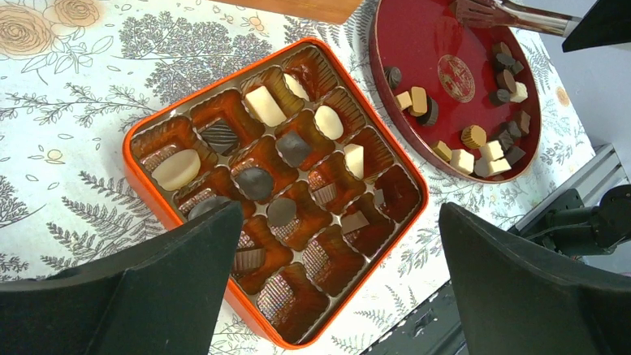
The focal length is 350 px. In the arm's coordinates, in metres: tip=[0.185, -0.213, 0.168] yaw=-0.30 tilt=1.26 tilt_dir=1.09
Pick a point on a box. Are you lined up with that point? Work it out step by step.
Box: at (131, 152)
Going straight down, the gripper lands at: (251, 241)
Gap right in the picture ~ -0.088 m
Gap up in the picture ~ 0.043 m
Picture right, in the arm's axes = (cos(yaw), sin(yaw)) = (cos(-0.30), sin(-0.30)) = (0.955, -0.296)
Picture up, in the arm's axes = (-sin(yaw), cos(yaw)) = (0.296, 0.955)
Move = gap right * picture right + gap up * picture up = -0.088 * (0.955, -0.296) + 0.043 * (0.296, 0.955) = (-0.071, 0.067) m
New position = tip + move = (0.185, -0.213) + (-0.071, 0.067) = (0.114, -0.146) m
Distance to move = sqrt((-0.071)**2 + 0.067**2) = 0.098 m
Lined up (within 0.02 m)? 0.098 >= 0.02, so no
